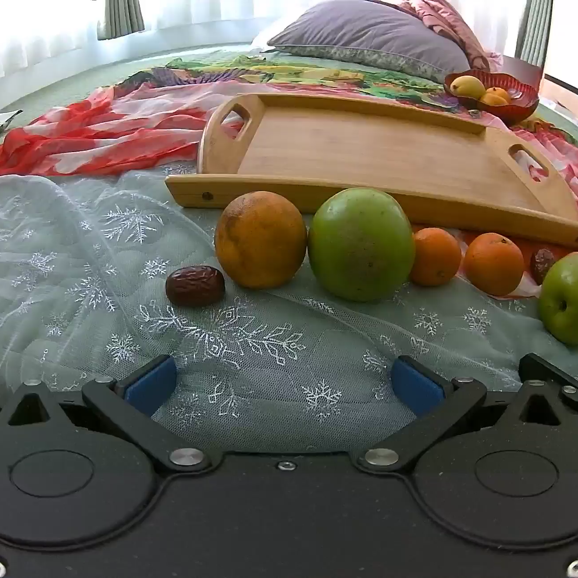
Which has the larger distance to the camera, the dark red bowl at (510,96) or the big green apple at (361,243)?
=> the dark red bowl
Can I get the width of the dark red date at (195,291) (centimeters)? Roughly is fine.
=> 2 centimeters
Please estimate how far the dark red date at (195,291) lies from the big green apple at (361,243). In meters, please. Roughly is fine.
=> 0.08 meters
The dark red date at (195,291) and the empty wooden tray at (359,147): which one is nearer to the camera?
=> the dark red date
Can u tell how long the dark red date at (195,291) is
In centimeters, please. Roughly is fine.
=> 3 centimeters
